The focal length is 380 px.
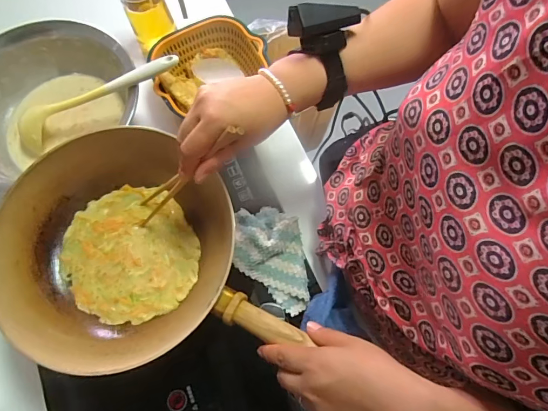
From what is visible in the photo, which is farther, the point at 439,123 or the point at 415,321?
the point at 415,321

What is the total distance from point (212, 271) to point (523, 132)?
1.201 ft

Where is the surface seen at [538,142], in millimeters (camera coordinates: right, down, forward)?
(161, -38, 229)

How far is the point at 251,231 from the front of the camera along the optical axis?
0.559 m

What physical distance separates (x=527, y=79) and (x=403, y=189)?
14.7 cm

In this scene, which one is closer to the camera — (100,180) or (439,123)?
(439,123)

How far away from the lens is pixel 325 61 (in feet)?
1.249

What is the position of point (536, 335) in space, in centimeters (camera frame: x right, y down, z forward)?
(16.8, 8.3, 24.6)

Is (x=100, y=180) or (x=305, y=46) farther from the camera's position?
(x=100, y=180)

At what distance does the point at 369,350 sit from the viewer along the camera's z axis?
34.3 cm

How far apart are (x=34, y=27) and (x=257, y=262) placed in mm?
518

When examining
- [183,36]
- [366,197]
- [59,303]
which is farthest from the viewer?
[183,36]

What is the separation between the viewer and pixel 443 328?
32.2cm

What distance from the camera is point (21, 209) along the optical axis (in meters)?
0.482

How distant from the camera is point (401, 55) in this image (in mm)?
400

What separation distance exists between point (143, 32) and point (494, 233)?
0.662m

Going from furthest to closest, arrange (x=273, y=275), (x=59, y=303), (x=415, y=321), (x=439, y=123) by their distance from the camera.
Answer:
1. (x=273, y=275)
2. (x=59, y=303)
3. (x=415, y=321)
4. (x=439, y=123)

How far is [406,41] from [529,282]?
10.62 inches

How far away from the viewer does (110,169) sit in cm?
51.9

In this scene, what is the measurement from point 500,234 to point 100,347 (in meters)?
0.429

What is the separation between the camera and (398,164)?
0.359 m

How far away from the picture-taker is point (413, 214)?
344 mm

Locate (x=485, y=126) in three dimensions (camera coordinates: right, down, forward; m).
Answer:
(0.144, -0.054, 0.258)
